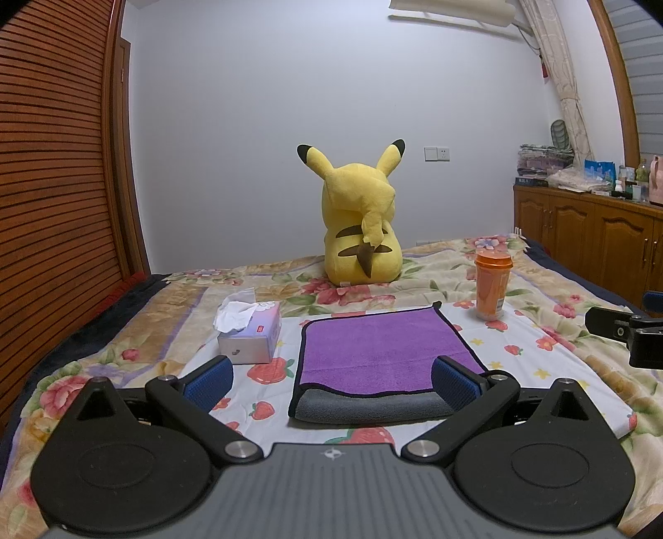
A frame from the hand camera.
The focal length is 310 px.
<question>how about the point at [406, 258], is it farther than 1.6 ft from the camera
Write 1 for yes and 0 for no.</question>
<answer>1</answer>
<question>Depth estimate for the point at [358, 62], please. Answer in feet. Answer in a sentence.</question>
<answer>That's 5.0 ft.</answer>
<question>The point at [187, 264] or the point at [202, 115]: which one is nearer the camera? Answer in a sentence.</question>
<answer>That's the point at [202, 115].</answer>
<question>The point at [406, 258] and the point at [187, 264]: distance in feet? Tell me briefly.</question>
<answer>Just about 4.8 ft.</answer>
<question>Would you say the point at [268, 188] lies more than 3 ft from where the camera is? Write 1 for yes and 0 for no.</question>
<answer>1</answer>
